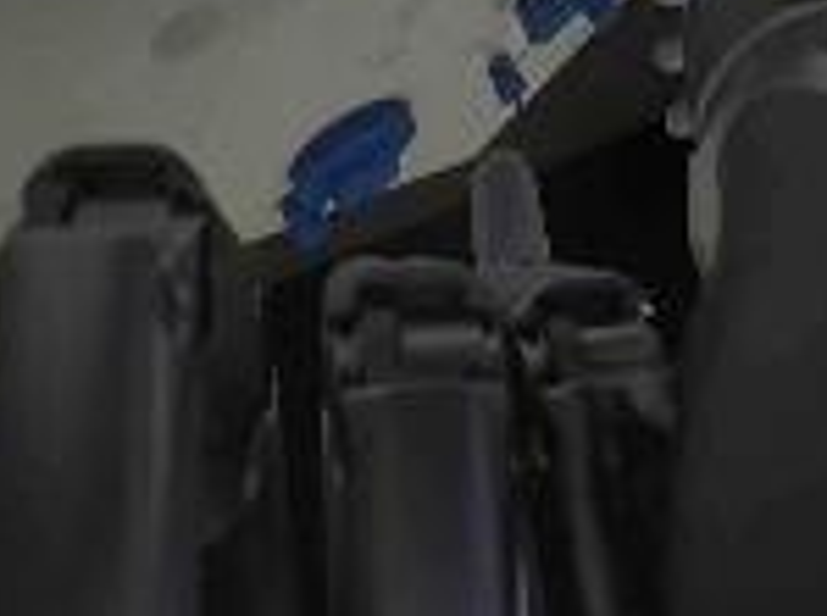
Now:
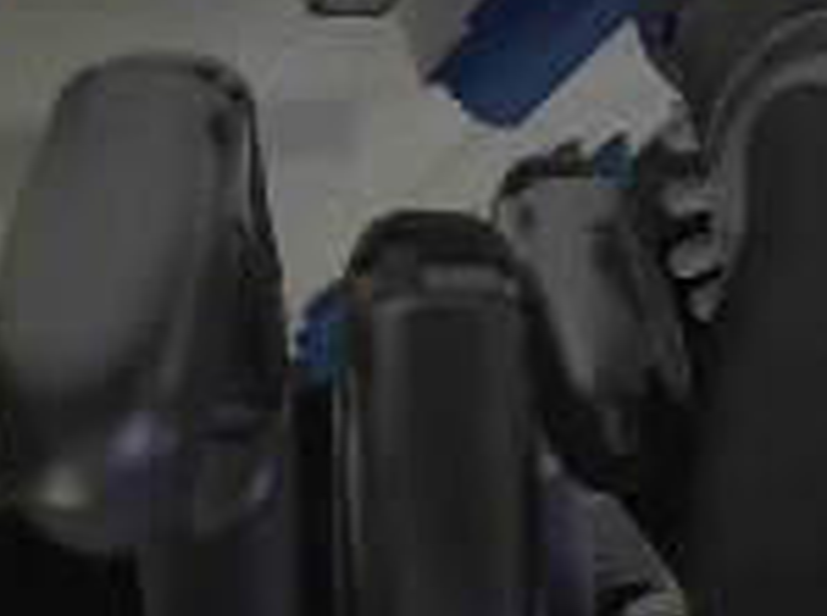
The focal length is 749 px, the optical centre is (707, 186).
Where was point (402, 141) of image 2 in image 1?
out of view
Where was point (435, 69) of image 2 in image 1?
out of view
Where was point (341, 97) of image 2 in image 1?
out of view
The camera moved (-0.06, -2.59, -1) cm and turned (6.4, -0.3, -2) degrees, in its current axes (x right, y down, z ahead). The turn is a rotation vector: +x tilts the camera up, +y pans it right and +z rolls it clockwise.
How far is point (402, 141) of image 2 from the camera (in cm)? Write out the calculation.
Same point in image 1: out of view, so can't triangulate
Estimated depth ≈ 22.7 cm
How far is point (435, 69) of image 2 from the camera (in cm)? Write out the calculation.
Same point in image 1: out of view, so can't triangulate
Estimated depth ≈ 16.2 cm
